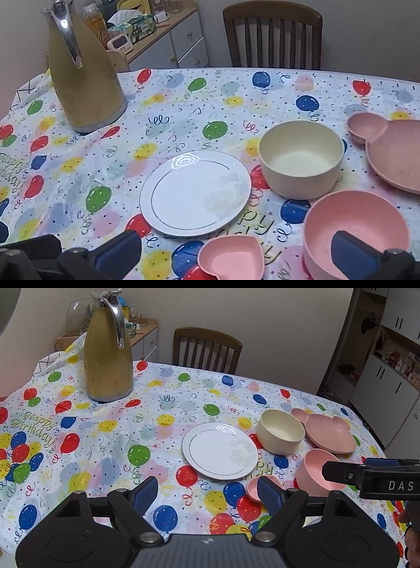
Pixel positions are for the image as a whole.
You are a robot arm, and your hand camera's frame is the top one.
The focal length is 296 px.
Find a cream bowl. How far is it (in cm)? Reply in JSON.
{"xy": [302, 157], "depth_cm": 43.4}
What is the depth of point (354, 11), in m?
1.041
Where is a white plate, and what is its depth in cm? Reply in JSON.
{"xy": [196, 192], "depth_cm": 40.9}
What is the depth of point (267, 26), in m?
1.184
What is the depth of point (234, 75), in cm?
63.3
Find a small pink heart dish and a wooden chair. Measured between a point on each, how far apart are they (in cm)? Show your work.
Small pink heart dish: at (232, 265), depth ≈ 32.3 cm
Wooden chair: at (273, 37), depth ≈ 120.3 cm
Gap in the image plane ≈ 68.7 cm
Depth gap = 120.3 - 32.3 = 88.0 cm
Total distance = sqrt(gap in the image plane^2 + depth gap^2) = sqrt(68.7^2 + 88.0^2) = 111.6 cm
